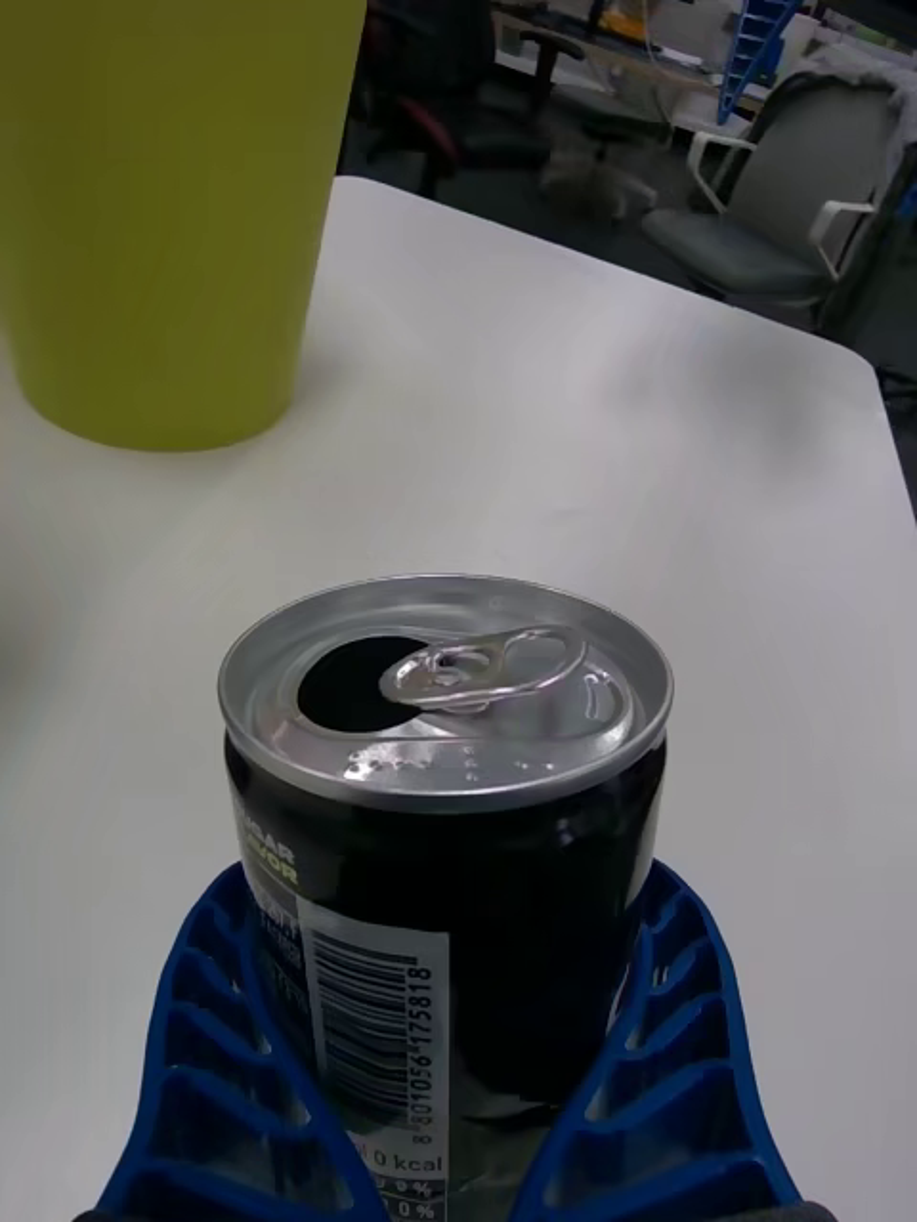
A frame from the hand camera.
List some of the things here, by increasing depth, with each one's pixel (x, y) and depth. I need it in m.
yellow-green cup: [169, 167], 0.303 m
gray office chair: [793, 203], 2.072 m
black office chair: [423, 67], 2.099 m

